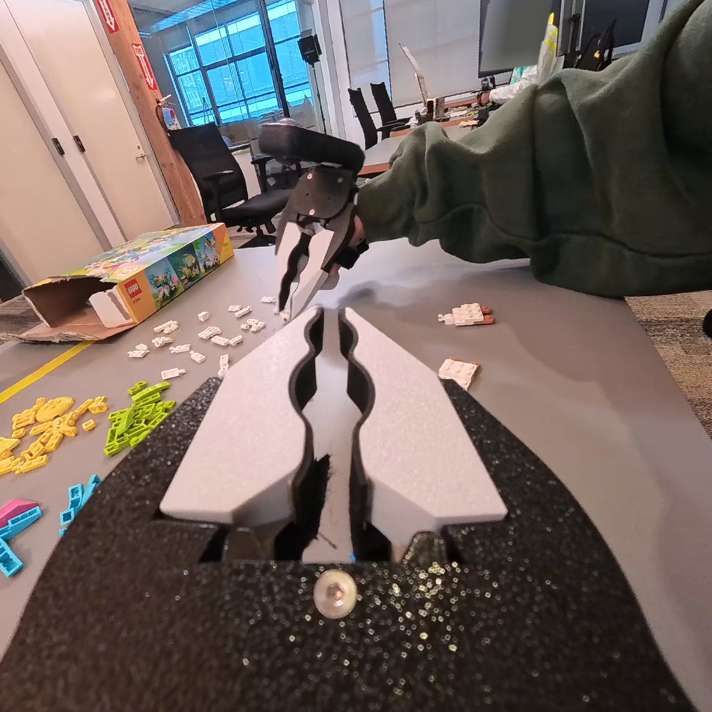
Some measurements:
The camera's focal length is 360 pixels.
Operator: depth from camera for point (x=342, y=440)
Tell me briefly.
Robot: Depth: 244mm.
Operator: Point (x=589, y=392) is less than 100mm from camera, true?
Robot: no
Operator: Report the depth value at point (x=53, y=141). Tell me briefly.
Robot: It's 3213mm away.
